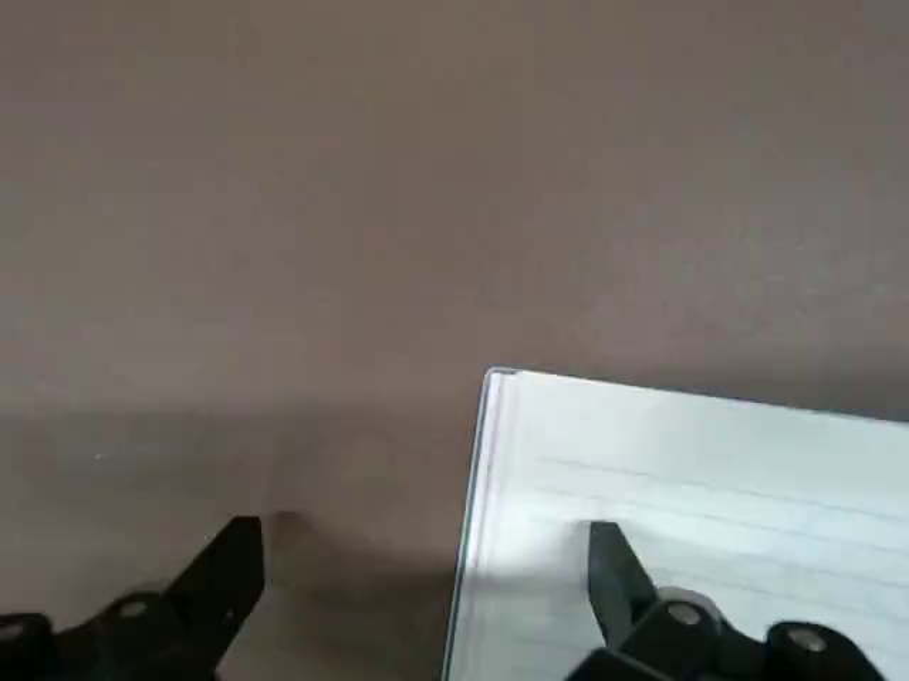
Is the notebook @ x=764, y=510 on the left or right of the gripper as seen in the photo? Relative to the end effector, the notebook @ x=764, y=510 falls on the right.
